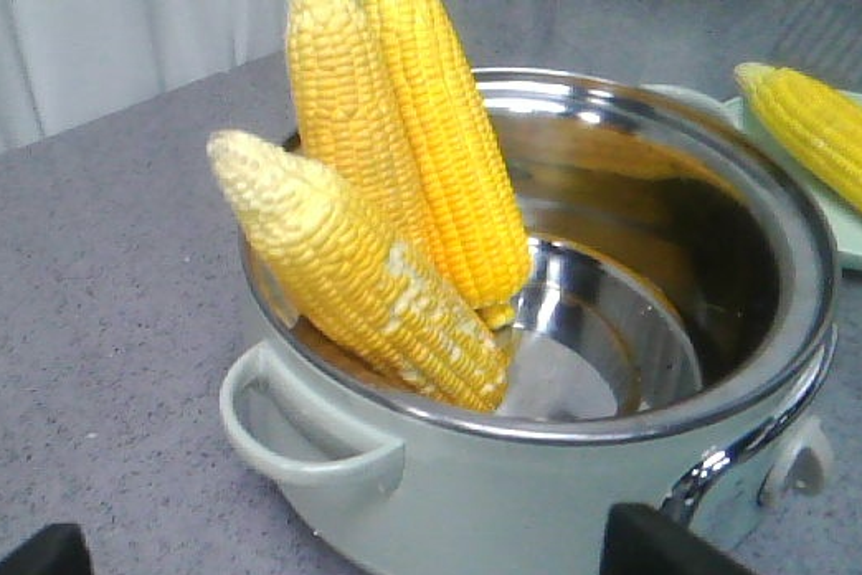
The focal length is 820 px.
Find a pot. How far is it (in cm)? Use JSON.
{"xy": [669, 339], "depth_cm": 38.8}
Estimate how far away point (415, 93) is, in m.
0.363
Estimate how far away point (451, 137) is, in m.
0.364
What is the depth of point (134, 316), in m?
0.497
